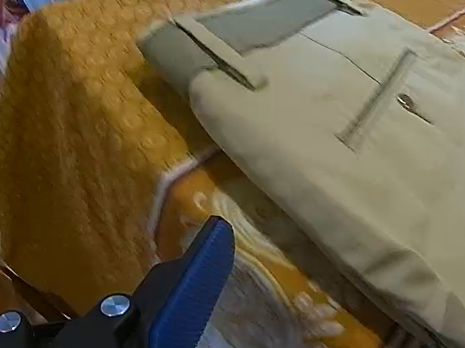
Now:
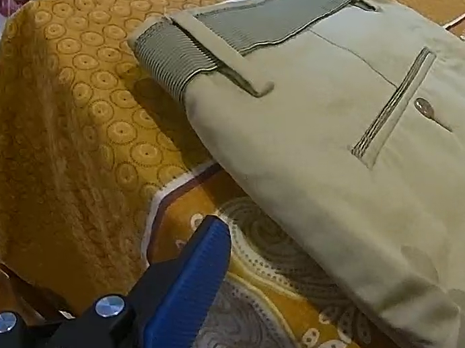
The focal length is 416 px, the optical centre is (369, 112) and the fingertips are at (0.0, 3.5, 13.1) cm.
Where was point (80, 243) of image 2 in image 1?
[86, 238]
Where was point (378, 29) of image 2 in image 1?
[363, 32]
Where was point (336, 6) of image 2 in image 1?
[324, 11]
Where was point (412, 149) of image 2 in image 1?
[393, 137]
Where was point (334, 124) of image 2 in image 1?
[322, 114]
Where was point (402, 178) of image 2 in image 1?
[384, 160]
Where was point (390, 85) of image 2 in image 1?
[374, 81]
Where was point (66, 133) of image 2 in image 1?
[77, 127]
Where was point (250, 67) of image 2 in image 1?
[247, 64]
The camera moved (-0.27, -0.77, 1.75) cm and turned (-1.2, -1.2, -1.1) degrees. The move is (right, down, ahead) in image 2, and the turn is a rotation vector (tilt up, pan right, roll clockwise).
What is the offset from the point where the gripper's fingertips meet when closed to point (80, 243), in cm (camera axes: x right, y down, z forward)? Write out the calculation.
Same point in image 1: (86, 238)
Lens distortion: too large to triangulate
Depth: about 19.3 cm
Right of the camera: about -17.1 cm
Down from the camera: about 7.8 cm
Offset = (right, down, depth) - fingertips = (-17.1, 7.8, 19.3) - (0.0, 3.5, 13.1) = (-17.1, 4.3, 6.2) cm
Would the fingertips close on that exact spot? no
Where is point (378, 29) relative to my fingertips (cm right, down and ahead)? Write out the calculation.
Same point in image 1: (363, 32)
Lens distortion: small
Without the rotation = (363, 32) rotated by (1.2, 1.2, 1.1) degrees = (373, 23)
Disparity in y = 23 - 29 = -6 px, too small to triangulate
Depth: about 24.3 cm
Right of the camera = (x - centre x) * depth / focal length = (378 - 369) * 24.3 / 416 = 0.5 cm
Down from the camera = (y - centre y) * depth / focal length = (29 - 112) * 24.3 / 416 = -4.8 cm
Offset = (right, down, depth) - fingertips = (0.5, -4.8, 24.3) - (0.0, 3.5, 13.1) = (0.5, -8.3, 11.2) cm
Would the fingertips close on that exact spot? no
